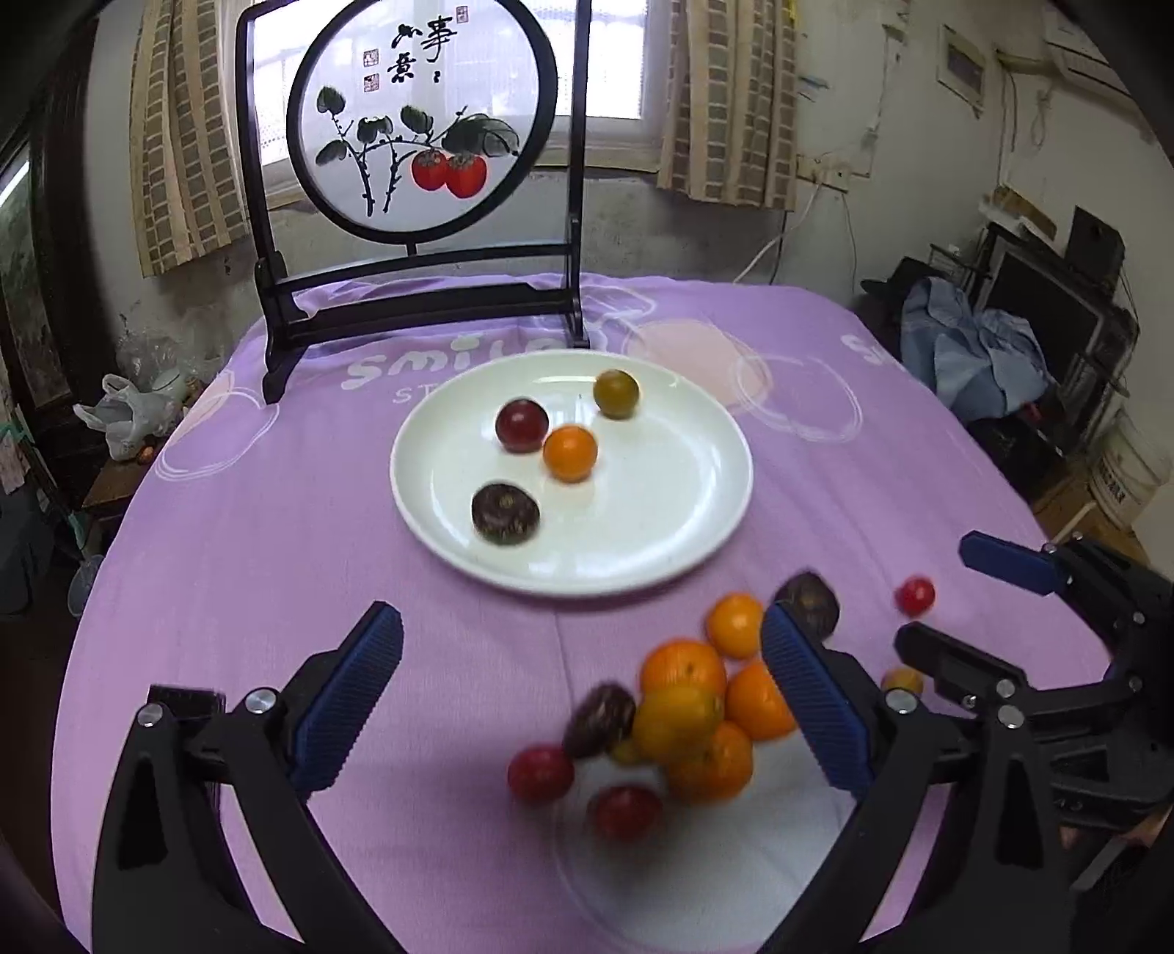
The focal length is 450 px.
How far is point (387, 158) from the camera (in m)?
0.331
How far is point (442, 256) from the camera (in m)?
0.411
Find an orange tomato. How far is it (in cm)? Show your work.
Pixel: (569, 454)
Opposite edges: (570, 424), (570, 484)
Span in the image = 484 - 424 = 60 px
Actual span ≈ 4.2 cm
Distance = focal length * actual span / span in the image = 450 * 4.2 / 60 = 31.5 cm
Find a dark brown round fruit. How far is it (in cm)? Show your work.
Pixel: (505, 514)
Opposite edges: (471, 514), (540, 514)
Span in the image = 540 - 471 = 69 px
Actual span ≈ 4.3 cm
Distance = focal length * actual span / span in the image = 450 * 4.3 / 69 = 28.0 cm
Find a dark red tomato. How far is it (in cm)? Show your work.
Pixel: (523, 423)
Opposite edges: (508, 451), (534, 401)
Span in the image = sqrt((534 - 508)^2 + (451 - 401)^2) = 56 px
Actual span ≈ 4.2 cm
Distance = focal length * actual span / span in the image = 450 * 4.2 / 56 = 33.8 cm
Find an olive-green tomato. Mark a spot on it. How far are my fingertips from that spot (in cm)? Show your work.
Where the fingertips would meet: pixel (579, 601), depth ≈ 13.1 cm
Olive-green tomato: pixel (616, 393), depth ≈ 35.9 cm
Ahead = object depth - fingertip depth = 35.9 - 13.1 = 22.8 cm
Right of the fingertips ≈ 3.0 cm
Down from the fingertips ≈ -10.7 cm
Straight-line distance = sqrt(ahead^2 + right^2 + down^2) = sqrt(22.8^2 + 3.0^2 + (-10.7)^2) = 25.4 cm
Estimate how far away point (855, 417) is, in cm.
39.9
